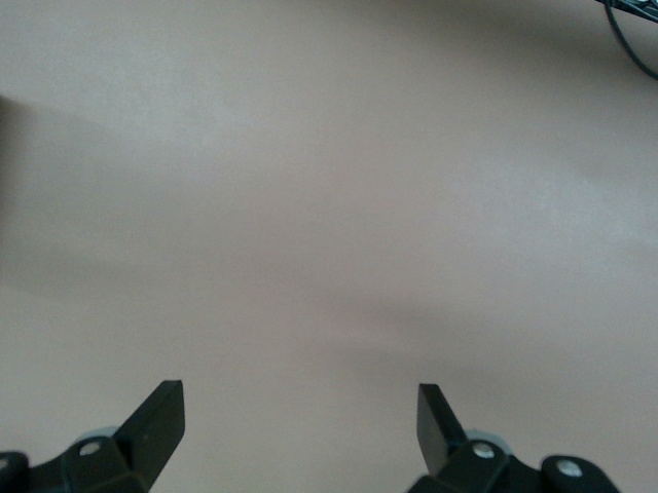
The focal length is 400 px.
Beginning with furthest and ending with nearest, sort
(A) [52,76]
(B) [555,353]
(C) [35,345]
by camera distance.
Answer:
(B) [555,353] → (C) [35,345] → (A) [52,76]

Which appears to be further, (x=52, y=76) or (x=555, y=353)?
(x=555, y=353)

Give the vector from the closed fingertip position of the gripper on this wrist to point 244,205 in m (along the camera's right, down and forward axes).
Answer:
(-0.109, -0.118, 0.382)

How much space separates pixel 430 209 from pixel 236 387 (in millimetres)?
379

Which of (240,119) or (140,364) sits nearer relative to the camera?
(240,119)

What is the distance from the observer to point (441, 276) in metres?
0.574

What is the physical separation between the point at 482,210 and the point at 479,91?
16.3 cm

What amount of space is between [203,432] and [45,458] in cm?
22.9

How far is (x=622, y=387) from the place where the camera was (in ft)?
2.009

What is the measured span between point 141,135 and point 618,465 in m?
0.874

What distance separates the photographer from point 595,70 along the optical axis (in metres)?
0.548

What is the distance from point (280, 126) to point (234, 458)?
48.9 cm

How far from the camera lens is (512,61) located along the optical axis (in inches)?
21.29

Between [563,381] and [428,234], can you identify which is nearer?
[428,234]

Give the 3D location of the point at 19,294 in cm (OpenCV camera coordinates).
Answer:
(-43.1, 6.4, 54.4)

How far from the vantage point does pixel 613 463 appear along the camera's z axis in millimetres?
628

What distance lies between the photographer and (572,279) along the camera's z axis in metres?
0.586

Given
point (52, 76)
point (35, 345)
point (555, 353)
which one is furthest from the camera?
point (555, 353)

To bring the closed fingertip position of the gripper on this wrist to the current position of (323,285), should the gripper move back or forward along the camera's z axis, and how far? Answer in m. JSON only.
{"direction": "forward", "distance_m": 0.402}

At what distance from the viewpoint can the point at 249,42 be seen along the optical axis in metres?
0.519

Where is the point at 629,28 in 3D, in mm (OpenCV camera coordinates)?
(409, -302, 542)

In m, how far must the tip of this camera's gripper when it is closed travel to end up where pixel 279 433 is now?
0.484

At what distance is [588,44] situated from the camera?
0.543m

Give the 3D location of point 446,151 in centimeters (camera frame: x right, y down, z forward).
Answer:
(16.0, -13.4, 55.1)

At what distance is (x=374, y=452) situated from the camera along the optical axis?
0.603 m

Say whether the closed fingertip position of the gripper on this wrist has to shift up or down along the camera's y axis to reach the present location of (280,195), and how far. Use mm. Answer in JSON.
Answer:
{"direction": "up", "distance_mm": 132}

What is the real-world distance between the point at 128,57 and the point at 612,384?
84.4 centimetres
